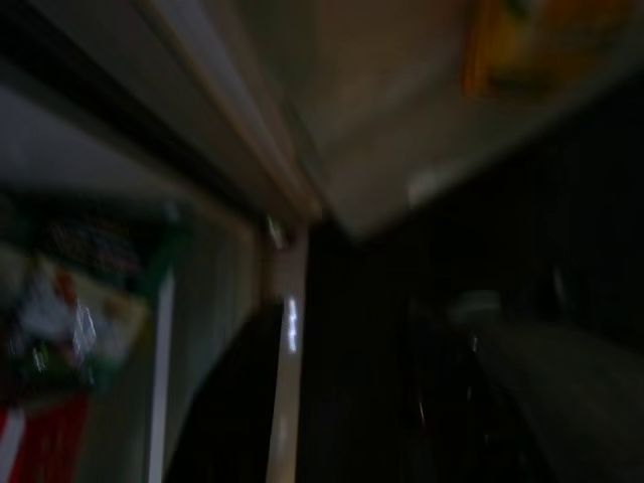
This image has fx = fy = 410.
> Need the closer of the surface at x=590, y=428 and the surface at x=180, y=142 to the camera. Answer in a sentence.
Checking the surface at x=590, y=428 against the surface at x=180, y=142, the one with less depth is the surface at x=590, y=428.
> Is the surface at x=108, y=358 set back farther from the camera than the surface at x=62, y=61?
Yes
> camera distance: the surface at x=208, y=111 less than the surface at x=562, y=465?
No
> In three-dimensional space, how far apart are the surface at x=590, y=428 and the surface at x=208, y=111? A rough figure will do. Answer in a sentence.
Taking depth into account, the surface at x=590, y=428 and the surface at x=208, y=111 are 0.22 metres apart.
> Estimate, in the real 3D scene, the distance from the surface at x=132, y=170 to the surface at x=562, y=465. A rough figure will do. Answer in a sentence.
A straight line from the surface at x=132, y=170 to the surface at x=562, y=465 would be 0.30 metres long.
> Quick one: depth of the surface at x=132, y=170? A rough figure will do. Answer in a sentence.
The distance from the camera to the surface at x=132, y=170 is 0.30 metres.
